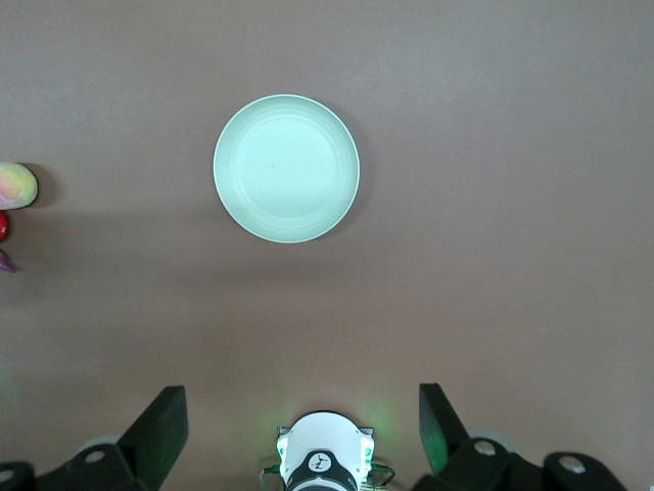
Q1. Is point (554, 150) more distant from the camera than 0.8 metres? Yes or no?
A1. no

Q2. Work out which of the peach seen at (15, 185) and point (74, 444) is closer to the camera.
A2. Should be the peach seen at (15, 185).

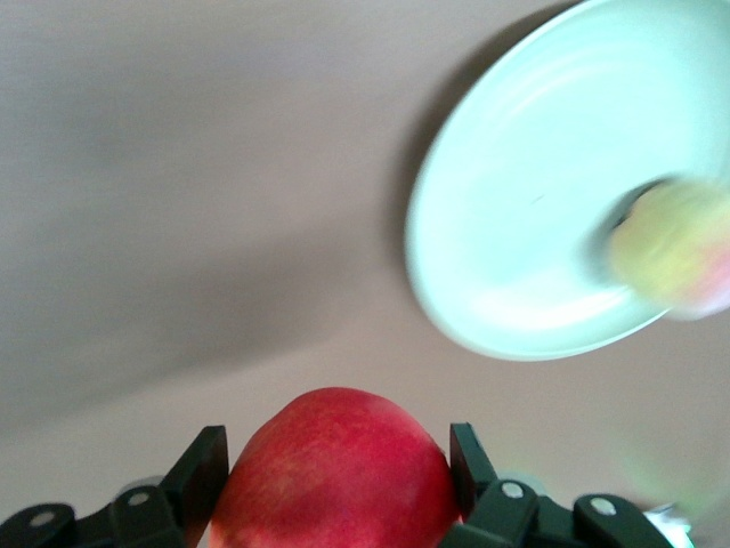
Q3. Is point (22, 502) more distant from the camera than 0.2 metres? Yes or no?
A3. yes

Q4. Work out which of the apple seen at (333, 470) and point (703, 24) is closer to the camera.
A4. Should be the apple seen at (333, 470).

